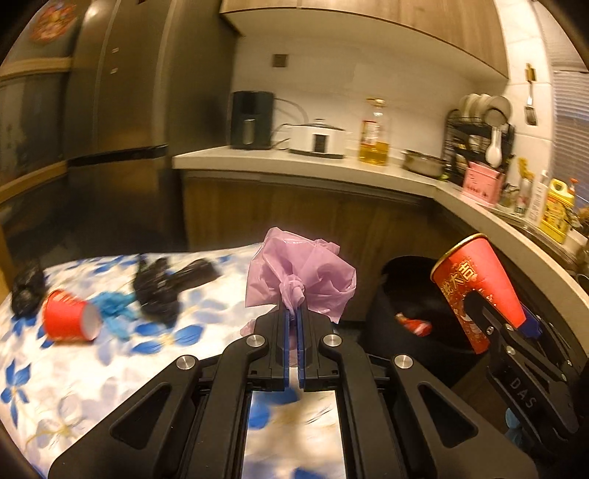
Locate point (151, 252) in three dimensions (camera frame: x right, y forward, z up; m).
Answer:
(-0.580, 0.807, -0.044)

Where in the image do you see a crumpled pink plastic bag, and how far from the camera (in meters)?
(300,275), 0.121 meters

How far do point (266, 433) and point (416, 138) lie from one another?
1474mm

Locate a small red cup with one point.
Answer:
(70, 321)

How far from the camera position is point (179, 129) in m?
0.74

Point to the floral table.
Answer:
(55, 387)

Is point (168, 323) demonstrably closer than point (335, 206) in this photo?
Yes

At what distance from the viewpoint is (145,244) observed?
0.80m

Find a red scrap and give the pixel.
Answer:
(412,323)

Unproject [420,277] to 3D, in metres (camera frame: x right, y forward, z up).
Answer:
(0.241, 0.380, -0.068)

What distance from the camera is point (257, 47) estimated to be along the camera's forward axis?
970mm

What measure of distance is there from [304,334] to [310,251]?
54 millimetres

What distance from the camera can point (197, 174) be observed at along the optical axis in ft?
2.60

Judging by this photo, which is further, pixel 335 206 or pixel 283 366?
pixel 335 206

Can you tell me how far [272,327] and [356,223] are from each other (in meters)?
0.78

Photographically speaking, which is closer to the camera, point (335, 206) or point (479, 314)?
point (479, 314)

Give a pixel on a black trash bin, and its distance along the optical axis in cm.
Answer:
(409, 273), 38.0 cm

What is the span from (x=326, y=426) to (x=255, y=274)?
0.19 m

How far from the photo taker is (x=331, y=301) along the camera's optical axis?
0.13m

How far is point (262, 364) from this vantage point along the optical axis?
69 millimetres

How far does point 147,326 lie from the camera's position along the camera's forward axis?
254mm

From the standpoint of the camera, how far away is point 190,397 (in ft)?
0.16

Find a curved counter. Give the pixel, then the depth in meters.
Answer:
(368,173), 0.719 meters
